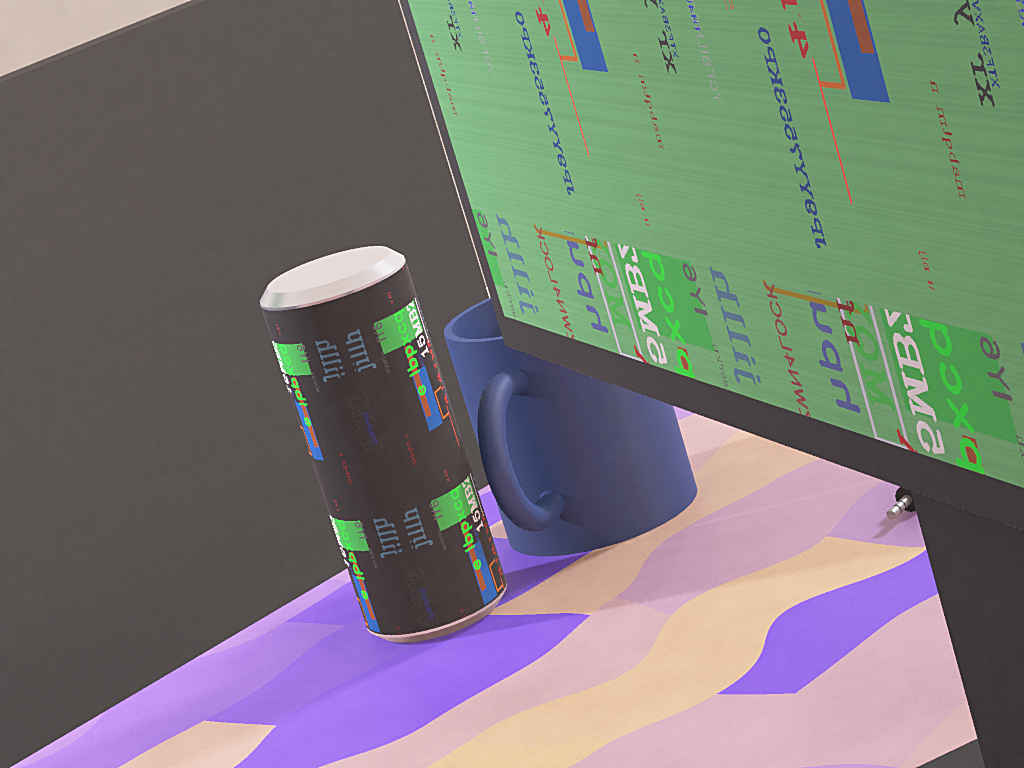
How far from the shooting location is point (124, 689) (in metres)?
1.413

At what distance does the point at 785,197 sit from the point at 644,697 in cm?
29.3

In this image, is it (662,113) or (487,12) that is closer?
(662,113)

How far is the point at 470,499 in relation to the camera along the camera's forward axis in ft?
3.264

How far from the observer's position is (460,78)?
0.801 m

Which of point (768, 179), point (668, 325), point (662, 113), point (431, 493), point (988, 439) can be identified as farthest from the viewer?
point (431, 493)

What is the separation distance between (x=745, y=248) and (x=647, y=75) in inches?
1.98

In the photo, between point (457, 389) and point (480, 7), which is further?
point (457, 389)

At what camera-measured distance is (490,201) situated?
2.680 ft

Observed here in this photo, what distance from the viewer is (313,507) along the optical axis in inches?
58.75

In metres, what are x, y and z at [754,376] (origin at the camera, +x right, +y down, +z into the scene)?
(0.059, -0.002, 0.688)

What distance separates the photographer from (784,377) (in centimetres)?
67.2

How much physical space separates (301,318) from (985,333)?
0.426 meters

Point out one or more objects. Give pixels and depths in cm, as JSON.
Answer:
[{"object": "mug", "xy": [566, 446], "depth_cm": 102.5}]

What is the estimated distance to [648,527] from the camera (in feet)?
3.403

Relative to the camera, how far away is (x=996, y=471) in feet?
1.935

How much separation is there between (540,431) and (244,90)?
0.490m

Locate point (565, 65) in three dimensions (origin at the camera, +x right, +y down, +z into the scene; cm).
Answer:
(1.4, -8.2, 72.5)
